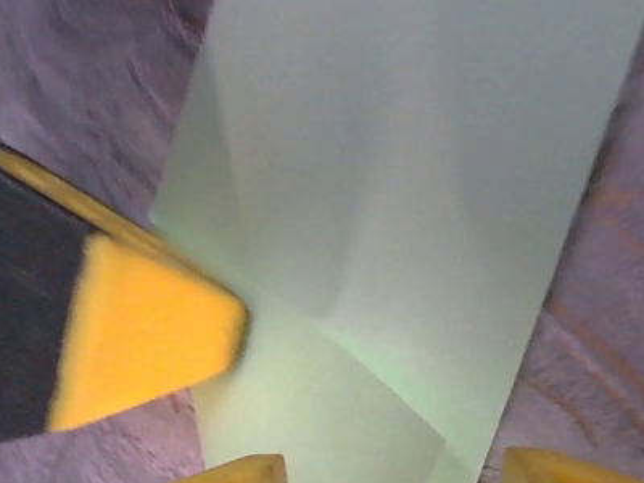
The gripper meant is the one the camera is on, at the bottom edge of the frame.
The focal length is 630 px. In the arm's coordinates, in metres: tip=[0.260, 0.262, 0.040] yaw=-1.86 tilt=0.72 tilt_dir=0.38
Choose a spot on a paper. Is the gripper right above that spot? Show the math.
Paper: pixel (427, 21)
Where the gripper would land: (462, 446)
Error right in the picture: about -0.003 m
Error up in the picture: about 0.081 m
Picture right, in the arm's axes = (cos(yaw), sin(yaw)) = (cos(-1.86), sin(-1.86)) = (-0.285, -0.958)
Picture up, in the arm's axes = (-sin(yaw), cos(yaw)) = (0.958, -0.285)
Move = error right * picture right + error up * picture up = -0.003 * (-0.285, -0.958) + 0.081 * (0.958, -0.285) = (0.078, -0.020) m
Target = tip + move = (0.260, 0.262) + (0.078, -0.020) = (0.338, 0.242) m
Distance to move = sqrt(0.078^2 + (-0.020)^2) = 0.081 m
Lined up (within 0.02 m)? 0.081 >= 0.02, so no
